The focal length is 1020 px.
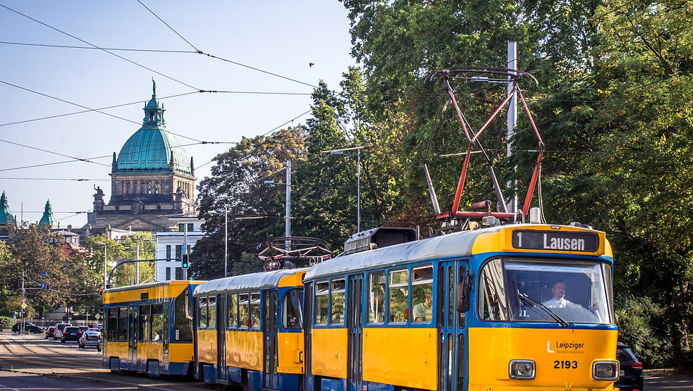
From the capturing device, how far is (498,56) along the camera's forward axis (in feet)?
107

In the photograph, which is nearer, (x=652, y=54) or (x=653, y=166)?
(x=653, y=166)

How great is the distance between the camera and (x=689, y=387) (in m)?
24.3

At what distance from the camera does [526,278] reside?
11.7m

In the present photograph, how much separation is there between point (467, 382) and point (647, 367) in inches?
858

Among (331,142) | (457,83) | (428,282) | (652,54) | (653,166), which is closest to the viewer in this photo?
(428,282)

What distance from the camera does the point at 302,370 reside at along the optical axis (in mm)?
18422

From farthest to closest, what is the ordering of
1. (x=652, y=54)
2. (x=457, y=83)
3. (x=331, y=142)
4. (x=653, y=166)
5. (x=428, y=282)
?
(x=331, y=142) → (x=457, y=83) → (x=652, y=54) → (x=653, y=166) → (x=428, y=282)

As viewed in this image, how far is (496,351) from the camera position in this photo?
11.5m

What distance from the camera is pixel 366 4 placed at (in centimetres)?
3772

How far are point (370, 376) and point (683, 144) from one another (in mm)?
8977

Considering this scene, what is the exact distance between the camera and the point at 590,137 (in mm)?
27438

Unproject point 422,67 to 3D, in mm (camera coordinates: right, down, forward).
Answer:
(2545, -4265, 34250)

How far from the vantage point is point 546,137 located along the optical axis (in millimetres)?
27109

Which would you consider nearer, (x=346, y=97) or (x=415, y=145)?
(x=415, y=145)

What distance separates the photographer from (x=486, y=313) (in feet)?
38.4

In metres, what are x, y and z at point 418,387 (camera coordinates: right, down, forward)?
(0.91, 2.43, 12.93)

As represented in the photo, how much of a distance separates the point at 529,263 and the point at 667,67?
14.6 meters

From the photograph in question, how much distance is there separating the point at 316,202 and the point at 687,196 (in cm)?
3653

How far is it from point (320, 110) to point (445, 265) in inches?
1694

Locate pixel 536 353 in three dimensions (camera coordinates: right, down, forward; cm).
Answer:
(213, 177, 1146)

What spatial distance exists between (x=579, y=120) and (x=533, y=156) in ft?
5.41
